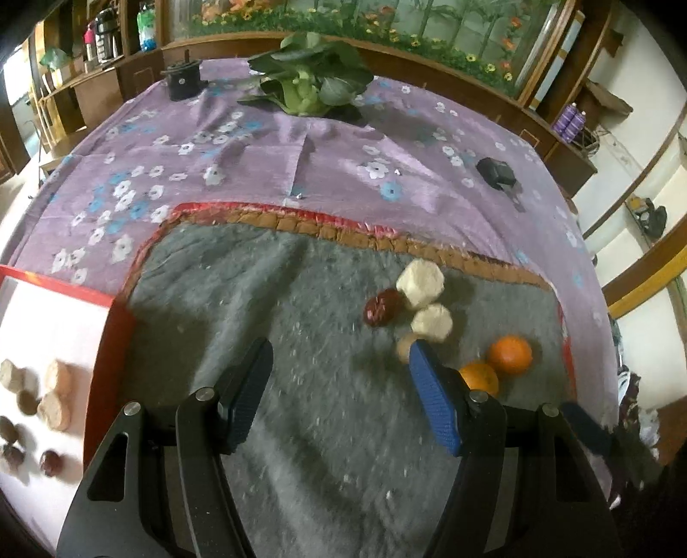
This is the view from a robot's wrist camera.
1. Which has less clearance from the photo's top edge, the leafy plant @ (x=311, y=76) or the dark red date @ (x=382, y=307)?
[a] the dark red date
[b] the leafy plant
b
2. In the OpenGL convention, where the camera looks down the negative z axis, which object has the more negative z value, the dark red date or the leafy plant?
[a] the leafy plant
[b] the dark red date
a
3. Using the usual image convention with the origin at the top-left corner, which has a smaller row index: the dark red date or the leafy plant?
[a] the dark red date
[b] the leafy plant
b
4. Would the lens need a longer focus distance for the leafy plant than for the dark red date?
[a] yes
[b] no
a
